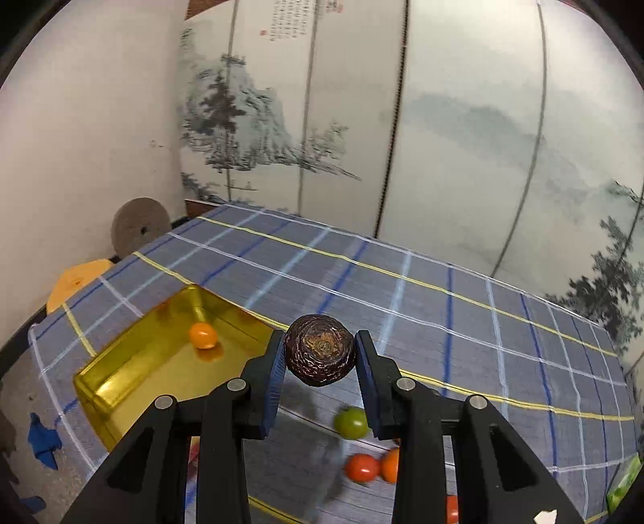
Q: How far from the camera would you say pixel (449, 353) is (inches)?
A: 12.8in
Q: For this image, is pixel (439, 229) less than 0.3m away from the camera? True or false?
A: False
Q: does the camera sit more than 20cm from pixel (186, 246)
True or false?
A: True
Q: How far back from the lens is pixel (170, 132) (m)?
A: 1.326m
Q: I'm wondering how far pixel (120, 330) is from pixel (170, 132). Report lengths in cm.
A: 169.0cm
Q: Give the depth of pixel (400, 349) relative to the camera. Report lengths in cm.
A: 33.0cm
